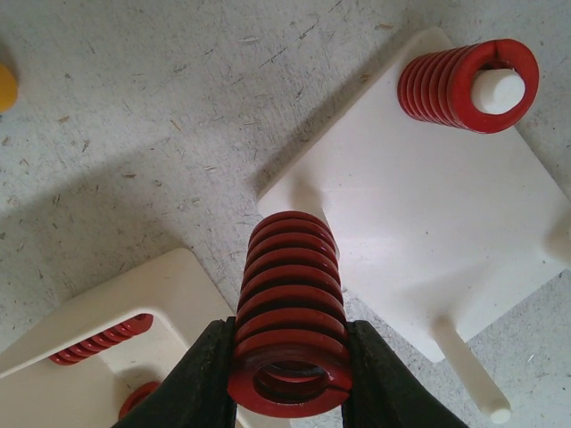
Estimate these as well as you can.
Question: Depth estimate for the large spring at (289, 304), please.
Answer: 3.3 inches

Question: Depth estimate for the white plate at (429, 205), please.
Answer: 7.3 inches

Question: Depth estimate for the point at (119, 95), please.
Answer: 6.7 inches

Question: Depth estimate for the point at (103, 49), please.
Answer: 6.4 inches

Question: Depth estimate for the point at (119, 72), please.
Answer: 6.6 inches

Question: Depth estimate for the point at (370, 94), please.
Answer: 6.5 inches

